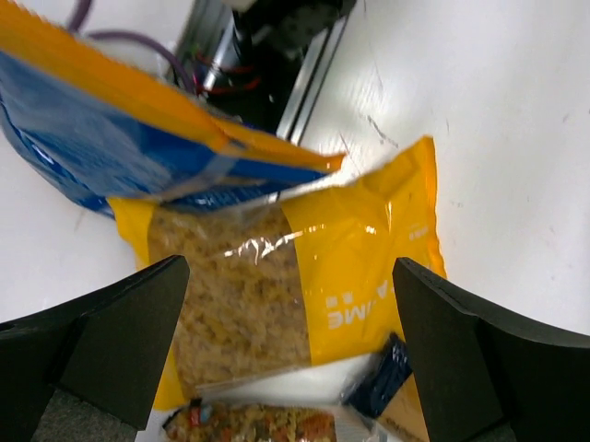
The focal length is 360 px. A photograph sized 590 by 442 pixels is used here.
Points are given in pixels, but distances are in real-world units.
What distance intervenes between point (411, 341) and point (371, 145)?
253 millimetres

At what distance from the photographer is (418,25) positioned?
355 mm

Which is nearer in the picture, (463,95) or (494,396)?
(494,396)

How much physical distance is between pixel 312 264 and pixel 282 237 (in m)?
0.031

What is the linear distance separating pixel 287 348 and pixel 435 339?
0.212 metres

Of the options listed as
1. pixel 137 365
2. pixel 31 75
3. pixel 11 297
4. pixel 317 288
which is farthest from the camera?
pixel 11 297

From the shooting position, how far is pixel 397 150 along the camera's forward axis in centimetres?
35.2

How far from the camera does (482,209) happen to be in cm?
36.0

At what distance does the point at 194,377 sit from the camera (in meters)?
0.288

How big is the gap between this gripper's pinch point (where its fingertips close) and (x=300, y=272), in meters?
0.133

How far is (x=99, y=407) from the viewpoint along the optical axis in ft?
0.285

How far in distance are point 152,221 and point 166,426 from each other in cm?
17.6

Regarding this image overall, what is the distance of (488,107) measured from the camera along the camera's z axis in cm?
36.1

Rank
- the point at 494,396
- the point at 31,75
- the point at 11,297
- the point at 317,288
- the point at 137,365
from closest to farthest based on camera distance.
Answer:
the point at 494,396 → the point at 137,365 → the point at 31,75 → the point at 317,288 → the point at 11,297

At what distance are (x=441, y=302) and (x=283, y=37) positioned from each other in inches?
8.72

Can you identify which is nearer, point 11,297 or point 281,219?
point 281,219

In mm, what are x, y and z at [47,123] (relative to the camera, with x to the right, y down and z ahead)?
(-123, -45, 172)

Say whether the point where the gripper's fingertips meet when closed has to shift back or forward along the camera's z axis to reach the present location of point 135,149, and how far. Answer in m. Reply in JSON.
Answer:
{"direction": "forward", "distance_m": 0.028}

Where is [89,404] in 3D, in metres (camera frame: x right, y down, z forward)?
(-0.049, 0.043, 0.083)

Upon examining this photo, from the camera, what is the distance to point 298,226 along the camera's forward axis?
0.280 metres

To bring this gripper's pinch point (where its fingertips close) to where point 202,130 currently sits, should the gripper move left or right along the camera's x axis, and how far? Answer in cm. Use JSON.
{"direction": "left", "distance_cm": 4.3}

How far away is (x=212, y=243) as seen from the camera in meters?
0.274

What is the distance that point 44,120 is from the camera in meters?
0.169

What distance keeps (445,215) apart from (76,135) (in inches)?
12.30

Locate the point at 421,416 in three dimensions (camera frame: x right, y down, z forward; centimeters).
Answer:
(10.7, 18.0, 32.5)

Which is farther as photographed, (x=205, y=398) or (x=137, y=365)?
(x=205, y=398)

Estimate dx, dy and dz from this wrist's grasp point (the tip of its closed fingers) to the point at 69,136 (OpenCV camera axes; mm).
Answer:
(-112, -60, 32)
